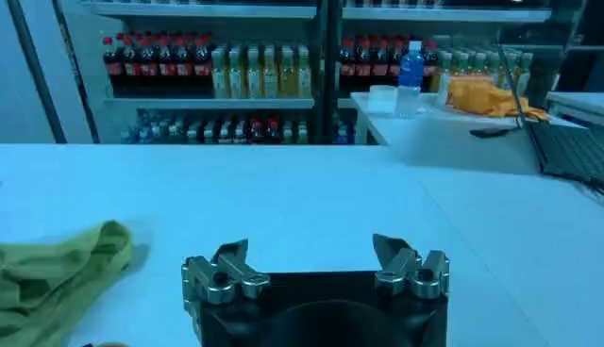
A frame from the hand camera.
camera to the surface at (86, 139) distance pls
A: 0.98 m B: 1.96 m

B

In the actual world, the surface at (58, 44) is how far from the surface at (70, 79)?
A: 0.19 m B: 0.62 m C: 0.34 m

A

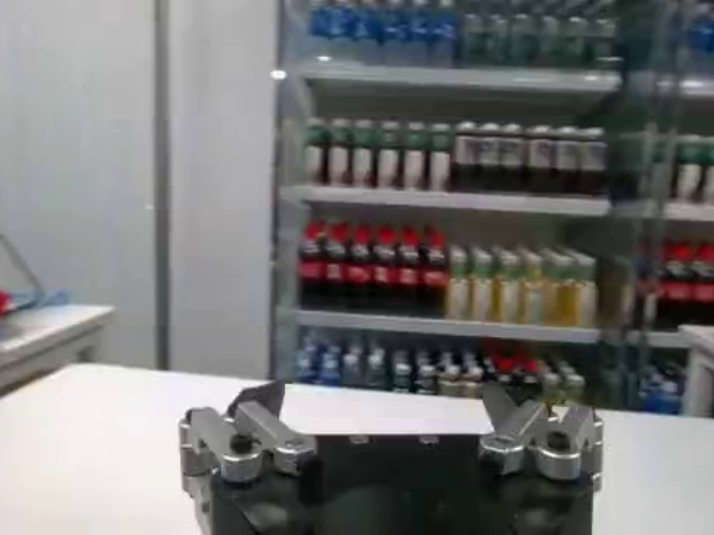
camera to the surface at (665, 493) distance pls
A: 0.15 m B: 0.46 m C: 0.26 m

B

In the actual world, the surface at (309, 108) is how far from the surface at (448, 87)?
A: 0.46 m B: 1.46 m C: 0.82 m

A

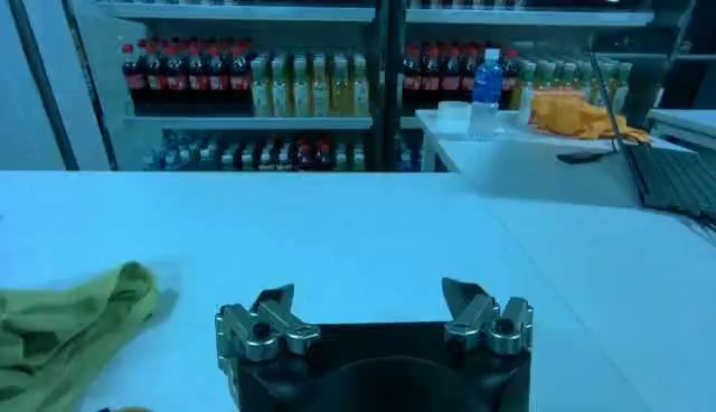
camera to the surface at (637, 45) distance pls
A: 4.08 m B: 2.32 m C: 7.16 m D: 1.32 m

D

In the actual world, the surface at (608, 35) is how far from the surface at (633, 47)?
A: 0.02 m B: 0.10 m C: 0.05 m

B

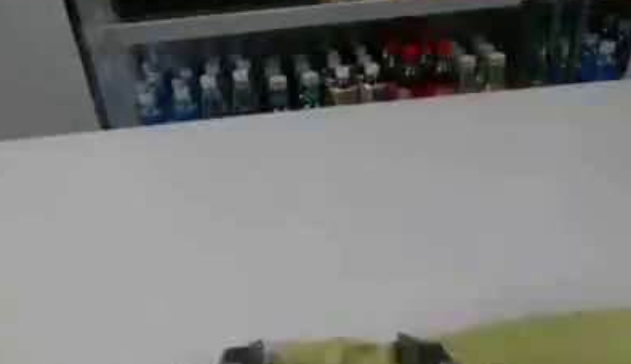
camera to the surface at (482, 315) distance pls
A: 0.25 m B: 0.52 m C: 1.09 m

A

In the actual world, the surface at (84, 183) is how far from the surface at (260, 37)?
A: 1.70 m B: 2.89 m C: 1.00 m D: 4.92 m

C

